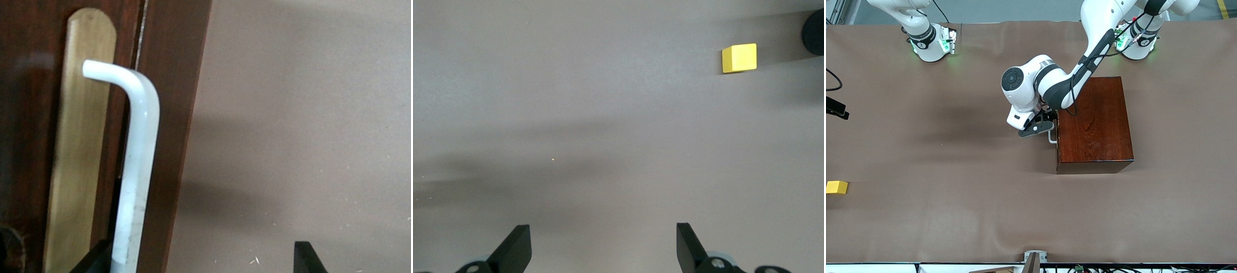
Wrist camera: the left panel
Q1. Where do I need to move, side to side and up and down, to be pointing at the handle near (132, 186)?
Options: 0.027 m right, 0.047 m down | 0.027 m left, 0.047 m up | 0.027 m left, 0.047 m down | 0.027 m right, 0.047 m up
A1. 0.027 m left, 0.047 m up

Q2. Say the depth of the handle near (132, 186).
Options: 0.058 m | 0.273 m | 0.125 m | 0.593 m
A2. 0.125 m

